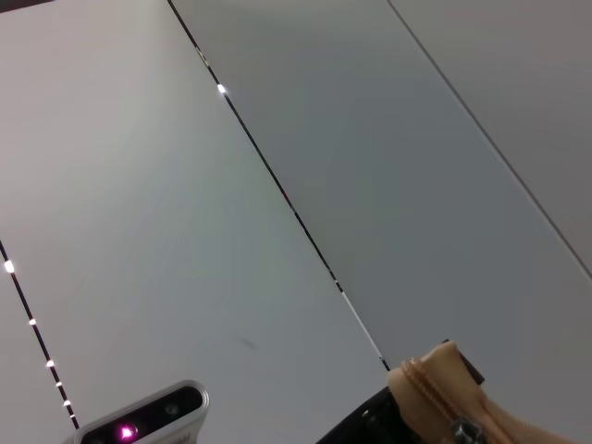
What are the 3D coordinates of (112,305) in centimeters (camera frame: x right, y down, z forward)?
(-26.3, 11.4, 78.1)

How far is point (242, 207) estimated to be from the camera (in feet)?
2.917

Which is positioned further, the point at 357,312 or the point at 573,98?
the point at 357,312

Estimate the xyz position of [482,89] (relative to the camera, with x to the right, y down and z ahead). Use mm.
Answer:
(164, -122, 514)

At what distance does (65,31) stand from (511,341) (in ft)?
2.747

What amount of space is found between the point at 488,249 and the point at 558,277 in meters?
0.077

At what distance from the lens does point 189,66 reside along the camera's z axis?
97.7 centimetres

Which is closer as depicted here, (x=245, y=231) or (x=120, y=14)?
(x=245, y=231)

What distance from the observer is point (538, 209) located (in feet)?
1.672

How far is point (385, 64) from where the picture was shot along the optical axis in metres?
0.609

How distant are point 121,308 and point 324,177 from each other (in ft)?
1.105

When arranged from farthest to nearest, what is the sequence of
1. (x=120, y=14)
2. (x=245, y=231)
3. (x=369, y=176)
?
(x=120, y=14), (x=245, y=231), (x=369, y=176)

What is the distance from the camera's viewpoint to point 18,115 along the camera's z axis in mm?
864

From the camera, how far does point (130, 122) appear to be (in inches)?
35.61

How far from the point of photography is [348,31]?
0.642 meters

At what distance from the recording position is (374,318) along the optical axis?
82.2 centimetres

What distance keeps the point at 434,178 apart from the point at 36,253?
1.803 ft
